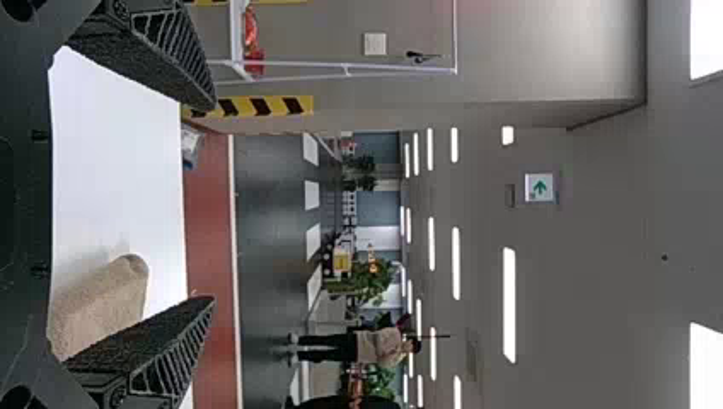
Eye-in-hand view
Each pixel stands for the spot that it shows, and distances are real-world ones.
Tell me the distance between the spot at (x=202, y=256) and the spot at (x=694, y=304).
Best guess: 2.80 m.
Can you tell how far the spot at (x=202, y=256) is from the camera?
Its depth is about 2.47 m.
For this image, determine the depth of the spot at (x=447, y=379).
Roughly 7.35 m from the viewpoint.
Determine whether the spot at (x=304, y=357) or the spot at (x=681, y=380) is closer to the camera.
The closer one is the spot at (x=681, y=380).
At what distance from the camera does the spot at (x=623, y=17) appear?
The depth is 2.05 m.
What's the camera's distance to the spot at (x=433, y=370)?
Approximately 8.76 m.
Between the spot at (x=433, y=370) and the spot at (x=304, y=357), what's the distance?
It's about 4.71 m.
